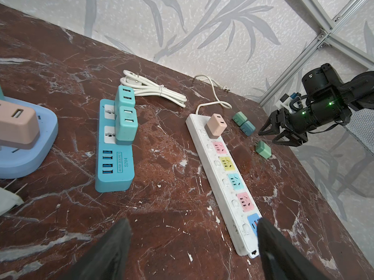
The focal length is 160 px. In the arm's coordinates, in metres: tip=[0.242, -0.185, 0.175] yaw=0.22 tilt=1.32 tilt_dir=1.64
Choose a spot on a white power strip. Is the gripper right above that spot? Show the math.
White power strip: at (225, 172)
Spot straight below the gripper: (121, 275)
Offset right in the picture ≈ 0.163 m
Offset up in the picture ≈ 0.171 m
Picture right, in the arm's axes = (cos(yaw), sin(yaw)) = (cos(0.22), sin(0.22)) = (0.976, 0.218)
Picture up, in the arm's axes = (-sin(yaw), cos(yaw)) = (-0.218, 0.976)
Move = offset right × picture right + offset up × picture up = 0.163 × (0.976, 0.218) + 0.171 × (-0.218, 0.976) = (0.122, 0.202) m
New position = tip + move = (0.242, -0.185) + (0.122, 0.202) = (0.364, 0.017) m
Distance to move = √(0.122² + 0.202²) = 0.236 m
Lined up (within 0.02 m)? 0.236 ≥ 0.02, so no
